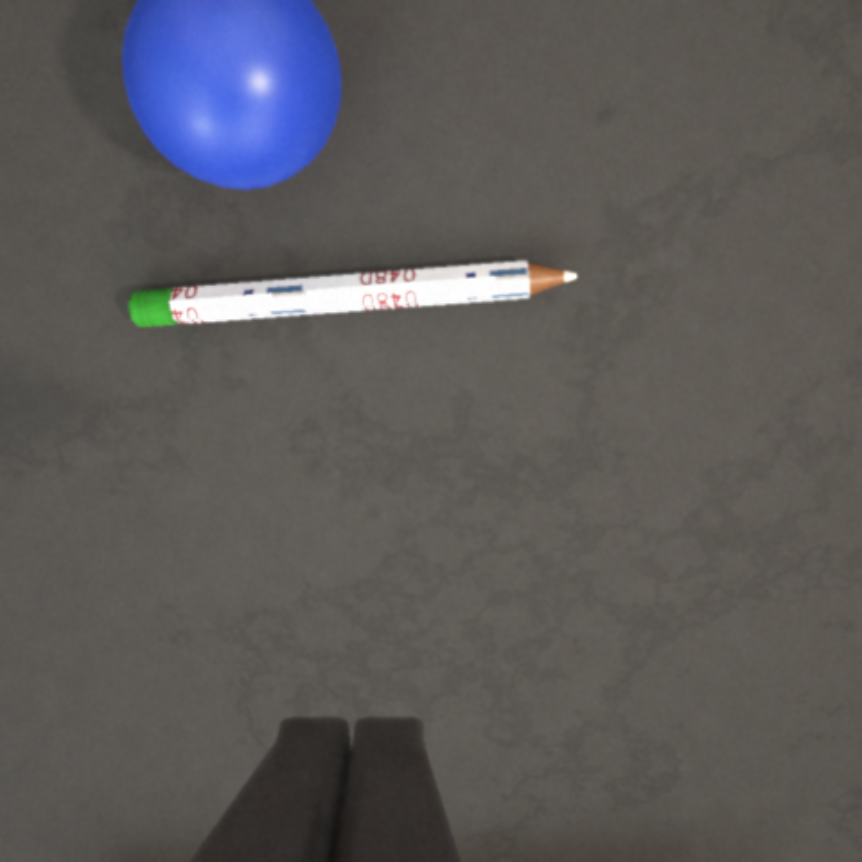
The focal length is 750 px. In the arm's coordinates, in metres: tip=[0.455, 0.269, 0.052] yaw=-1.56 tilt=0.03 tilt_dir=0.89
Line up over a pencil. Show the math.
Pencil: at (342, 293)
Going straight down, the gripper lands at: (411, 407)
Offset right in the picture ≈ -0.015 m
Offset up in the picture ≈ 0.032 m
Picture right, in the arm's axes = (cos(yaw), sin(yaw)) = (cos(-1.56), sin(-1.56)) = (0.011, -1.000)
Picture up, in the arm's axes = (-sin(yaw), cos(yaw)) = (1.000, 0.011)
Move = offset right × picture right + offset up × picture up = -0.015 × (0.011, -1.000) + 0.032 × (1.000, 0.011) = (0.032, 0.015) m
Target = tip + move = (0.455, 0.269) + (0.032, 0.015) = (0.487, 0.284) m
Distance to move = √(0.032² + 0.015²) = 0.035 m
Lined up before the move (within 0.02 m)? 0.035 ≥ 0.02, so no
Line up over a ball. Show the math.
Ball: at (232, 85)
Going straight down, the gripper lands at: (411, 407)
Offset right in the picture ≈ -0.024 m
Offset up in the picture ≈ 0.076 m
Picture right, in the arm's axes = (cos(yaw), sin(yaw)) = (cos(-1.56), sin(-1.56)) = (0.011, -1.000)
Picture up, in the arm's axes = (-sin(yaw), cos(yaw)) = (1.000, 0.011)
Move = offset right × picture right + offset up × picture up = -0.024 × (0.011, -1.000) + 0.076 × (1.000, 0.011) = (0.076, 0.025) m
Target = tip + move = (0.455, 0.269) + (0.076, 0.025) = (0.531, 0.294) m
Distance to move = √(0.076² + 0.025²) = 0.080 m
Lined up before the move (within 0.02 m)? 0.080 ≥ 0.02, so no
